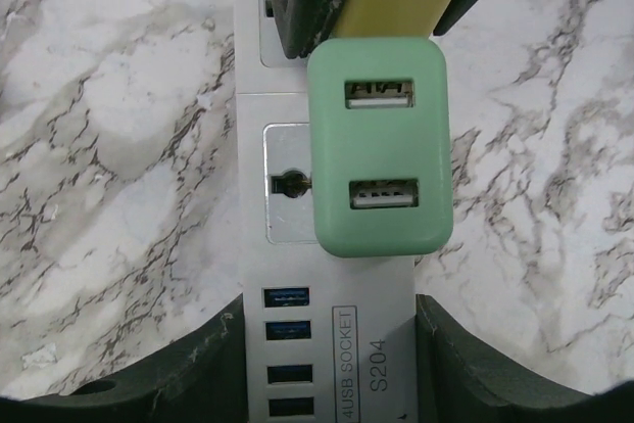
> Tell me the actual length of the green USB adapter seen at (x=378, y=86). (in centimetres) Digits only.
4.6
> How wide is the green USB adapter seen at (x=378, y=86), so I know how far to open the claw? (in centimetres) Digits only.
2.8
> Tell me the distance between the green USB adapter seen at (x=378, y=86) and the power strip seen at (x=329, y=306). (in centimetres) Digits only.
6.1
